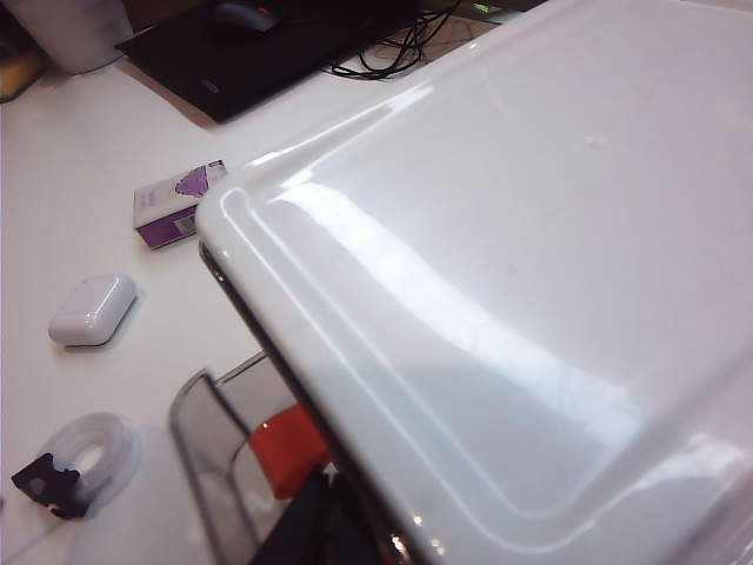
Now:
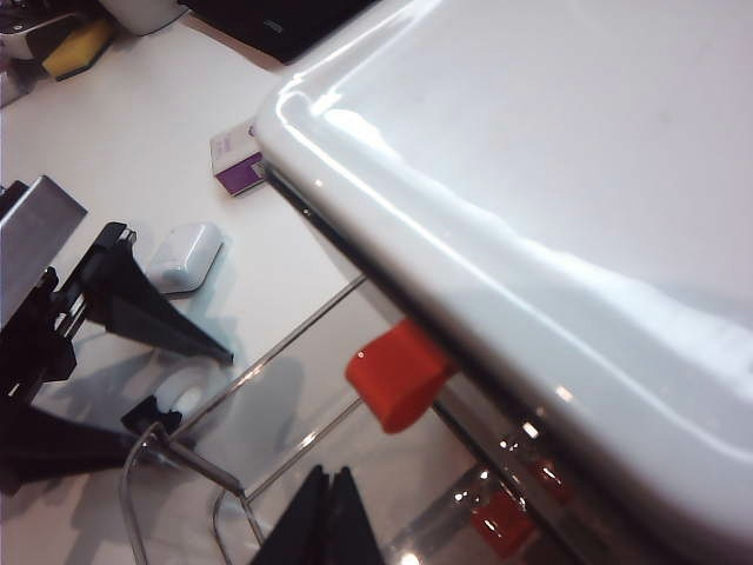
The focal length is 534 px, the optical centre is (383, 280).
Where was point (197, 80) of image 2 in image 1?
[126, 127]
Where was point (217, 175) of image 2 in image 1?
[137, 228]
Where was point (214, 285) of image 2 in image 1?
[123, 340]
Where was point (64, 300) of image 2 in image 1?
out of view
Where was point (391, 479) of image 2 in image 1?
hidden
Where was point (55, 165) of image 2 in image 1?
out of view
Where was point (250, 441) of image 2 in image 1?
[145, 506]
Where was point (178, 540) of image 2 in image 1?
out of view
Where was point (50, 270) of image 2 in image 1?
out of view
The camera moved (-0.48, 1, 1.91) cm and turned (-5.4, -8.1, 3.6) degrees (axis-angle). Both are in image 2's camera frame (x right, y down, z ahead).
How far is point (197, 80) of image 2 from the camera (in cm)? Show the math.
Same point in image 1: (126, 127)
Lens distortion: small
Without the rotation = (126, 127) rotated by (5.4, 8.1, -3.6) degrees = (197, 95)
Shift in y = 95 - 80 = 15 px
Pixels from centre = 95 - 280 = -185 px
Depth = (focal length * move down - pixels from centre * move ahead) / shift = (534 * 1 - (-185) * 1.91) / 15 = (534 - (-353.35)) / 15 = 887.35 / 15 = 59.2 cm
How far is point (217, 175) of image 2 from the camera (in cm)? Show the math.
Same point in image 1: (137, 228)
Lens distortion: small
Without the rotation = (137, 228) rotated by (5.4, 8.1, -3.6) degrees = (217, 193)
Shift in y = 193 - 175 = 18 px
Pixels from centre = 193 - 280 = -87 px
Depth = (focal length * move down - pixels from centre * move ahead) / shift = (534 * 1 - (-87) * 1.91) / 18 = (534 - (-166.17)) / 18 = 700.17 / 18 = 38.9 cm
